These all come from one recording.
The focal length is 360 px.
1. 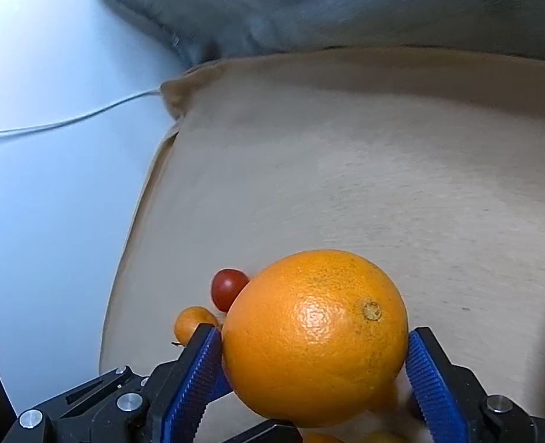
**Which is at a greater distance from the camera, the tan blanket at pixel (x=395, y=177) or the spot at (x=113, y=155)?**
The spot at (x=113, y=155)

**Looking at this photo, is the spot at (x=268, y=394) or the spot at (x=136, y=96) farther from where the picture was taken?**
The spot at (x=136, y=96)

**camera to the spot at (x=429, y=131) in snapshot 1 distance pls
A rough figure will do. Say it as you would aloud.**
Nineteen centimetres

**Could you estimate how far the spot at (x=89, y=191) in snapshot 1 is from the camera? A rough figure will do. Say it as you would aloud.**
Thirty-eight centimetres

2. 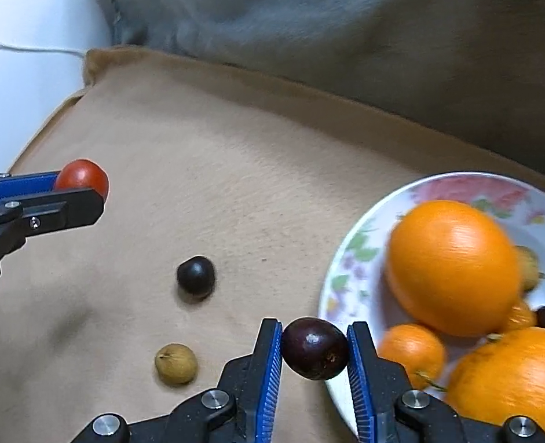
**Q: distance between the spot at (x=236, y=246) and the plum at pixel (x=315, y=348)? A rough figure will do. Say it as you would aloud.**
Fifteen centimetres

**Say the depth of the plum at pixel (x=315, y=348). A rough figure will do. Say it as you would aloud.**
Eleven centimetres

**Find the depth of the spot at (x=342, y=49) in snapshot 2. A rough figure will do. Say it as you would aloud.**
Twenty-one centimetres

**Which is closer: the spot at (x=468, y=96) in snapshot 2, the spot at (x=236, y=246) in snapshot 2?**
The spot at (x=468, y=96) in snapshot 2

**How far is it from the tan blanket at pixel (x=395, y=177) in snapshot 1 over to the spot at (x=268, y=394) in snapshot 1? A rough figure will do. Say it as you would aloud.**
Fifteen centimetres

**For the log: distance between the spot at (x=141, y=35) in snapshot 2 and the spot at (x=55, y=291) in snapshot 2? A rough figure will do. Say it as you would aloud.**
Thirty-one centimetres

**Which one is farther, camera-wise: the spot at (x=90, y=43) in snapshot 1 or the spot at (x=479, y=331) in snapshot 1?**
The spot at (x=90, y=43) in snapshot 1

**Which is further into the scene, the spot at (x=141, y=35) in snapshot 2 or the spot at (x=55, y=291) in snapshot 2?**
The spot at (x=141, y=35) in snapshot 2

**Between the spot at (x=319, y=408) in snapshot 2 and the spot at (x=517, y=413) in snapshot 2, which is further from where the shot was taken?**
The spot at (x=319, y=408) in snapshot 2

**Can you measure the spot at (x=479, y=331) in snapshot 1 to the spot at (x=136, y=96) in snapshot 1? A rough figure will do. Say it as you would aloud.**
Forty centimetres

